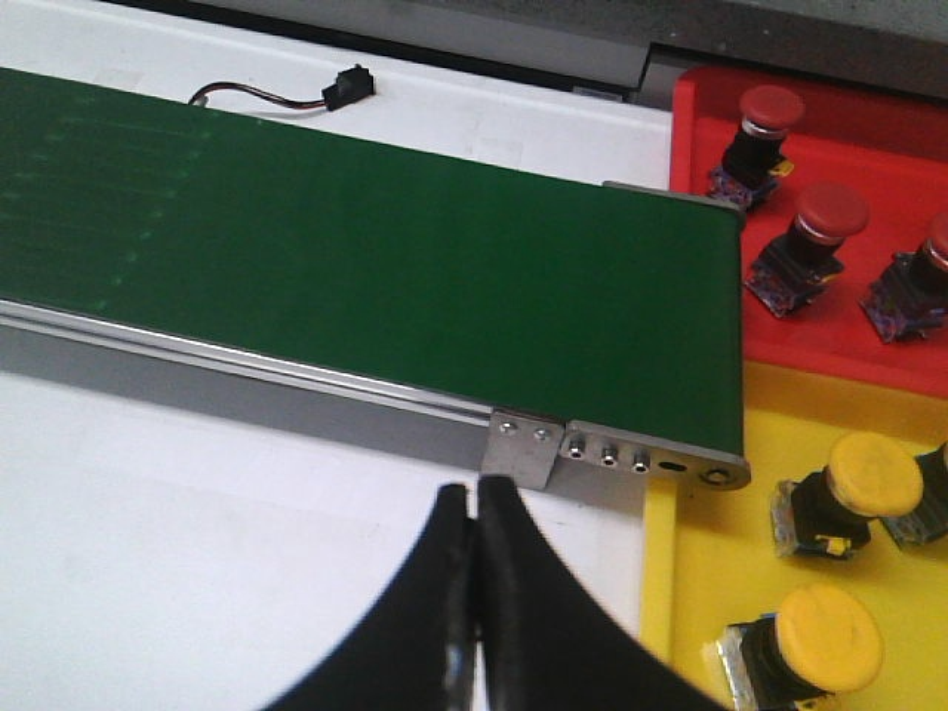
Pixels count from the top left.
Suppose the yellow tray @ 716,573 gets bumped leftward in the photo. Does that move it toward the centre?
yes
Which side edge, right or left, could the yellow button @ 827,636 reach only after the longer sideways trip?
left
